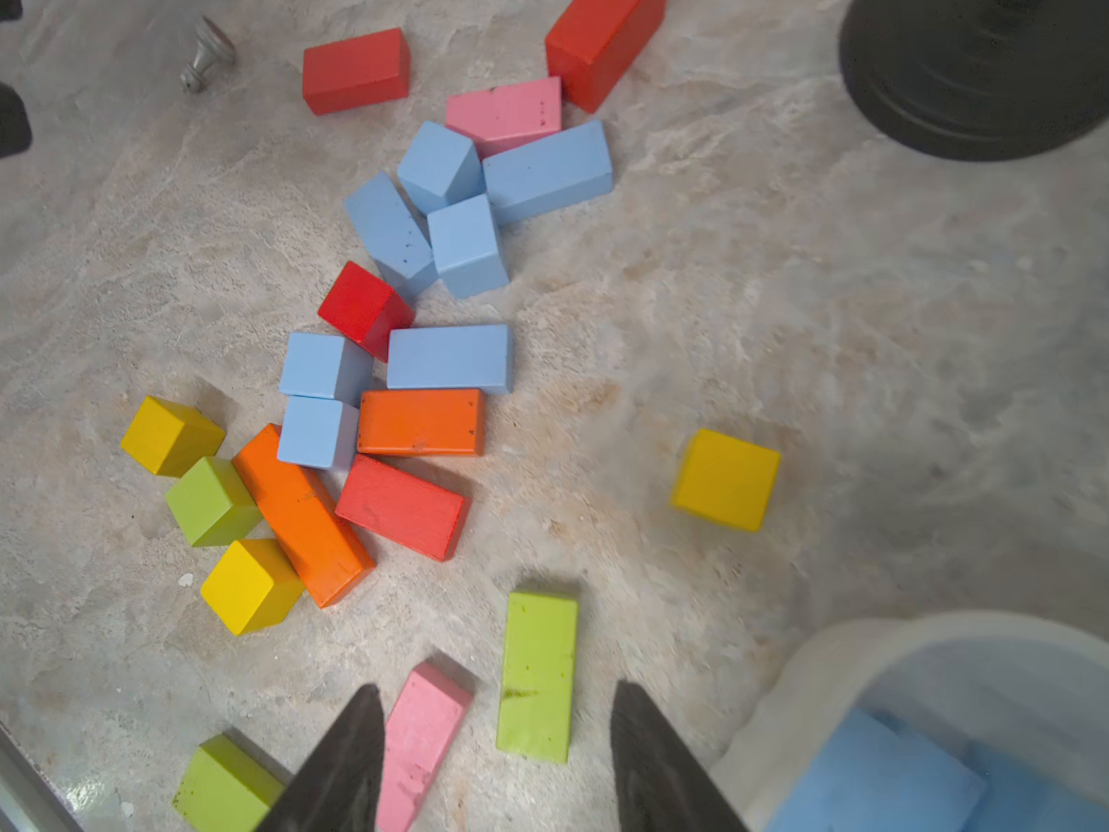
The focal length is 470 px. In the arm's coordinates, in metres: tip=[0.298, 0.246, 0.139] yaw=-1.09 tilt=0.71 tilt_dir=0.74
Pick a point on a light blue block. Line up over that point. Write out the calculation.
Light blue block: at (547, 174)
Spot straight below the gripper: (556, 623)
Error right in the image ≈ 0.001 m
Error up in the image ≈ 0.199 m
Image right, in the arm's axes = (cos(yaw), sin(yaw)) = (cos(-1.09), sin(-1.09)) = (0.462, -0.887)
Image up, in the arm's axes = (-sin(yaw), cos(yaw)) = (0.887, 0.462)
Move = error right × image right + error up × image up = 0.001 × (0.462, -0.887) + 0.199 × (0.887, 0.462) = (0.177, 0.091) m
Goal = tip + move = (0.298, 0.246) + (0.177, 0.091) = (0.475, 0.337) m
Distance to move = √(0.177² + 0.091²) = 0.199 m
Lined up before moving (within 0.02 m)? 0.199 ≥ 0.02, so no
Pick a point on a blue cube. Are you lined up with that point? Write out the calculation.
Blue cube: at (439, 169)
Spot straight below the gripper: (556, 623)
Error right in the image ≈ -0.051 m
Error up in the image ≈ 0.199 m
Image right, in the arm's axes = (cos(yaw), sin(yaw)) = (cos(-1.09), sin(-1.09)) = (0.462, -0.887)
Image up, in the arm's axes = (-sin(yaw), cos(yaw)) = (0.887, 0.462)
Move = error right × image right + error up × image up = -0.051 × (0.462, -0.887) + 0.199 × (0.887, 0.462) = (0.153, 0.137) m
Goal = tip + move = (0.298, 0.246) + (0.153, 0.137) = (0.451, 0.383) m
Distance to move = √(0.153² + 0.137²) = 0.205 m
Lined up (within 0.02 m)? 0.205 ≥ 0.02, so no
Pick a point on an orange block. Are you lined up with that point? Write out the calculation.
Orange block: at (317, 539)
Spot straight below the gripper: (556, 623)
Error right in the image ≈ -0.117 m
Error up in the image ≈ 0.033 m
Image right, in the arm's axes = (cos(yaw), sin(yaw)) = (cos(-1.09), sin(-1.09)) = (0.462, -0.887)
Image up, in the arm's axes = (-sin(yaw), cos(yaw)) = (0.887, 0.462)
Move = error right × image right + error up × image up = -0.117 × (0.462, -0.887) + 0.033 × (0.887, 0.462) = (-0.025, 0.119) m
Goal = tip + move = (0.298, 0.246) + (-0.025, 0.119) = (0.273, 0.365) m
Distance to move = √((-0.025)² + 0.119²) = 0.122 m
Lined up (within 0.02 m)? 0.122 ≥ 0.02, so no
